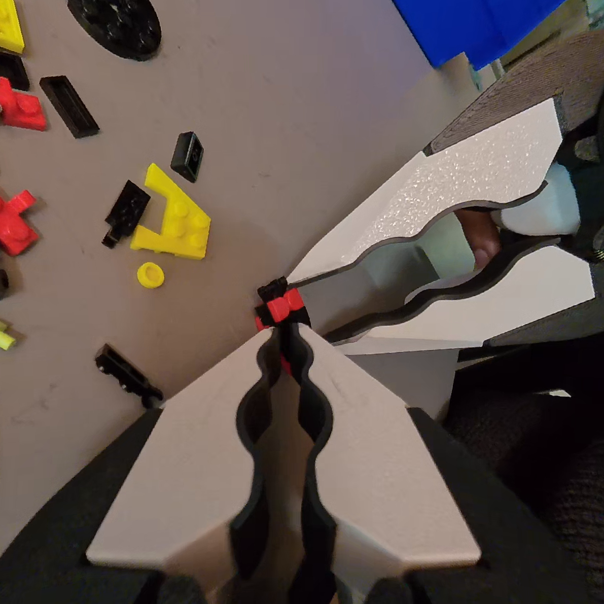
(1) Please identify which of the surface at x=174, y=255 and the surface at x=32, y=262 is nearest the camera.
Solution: surface at x=32, y=262
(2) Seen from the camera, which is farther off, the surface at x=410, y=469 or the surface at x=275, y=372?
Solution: surface at x=275, y=372
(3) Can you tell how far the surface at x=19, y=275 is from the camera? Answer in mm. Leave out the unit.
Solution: 106
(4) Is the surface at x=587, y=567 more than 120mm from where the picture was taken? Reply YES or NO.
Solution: YES
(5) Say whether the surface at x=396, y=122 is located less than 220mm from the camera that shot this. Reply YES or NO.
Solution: NO
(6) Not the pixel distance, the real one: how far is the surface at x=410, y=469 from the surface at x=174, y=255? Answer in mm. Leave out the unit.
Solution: 104
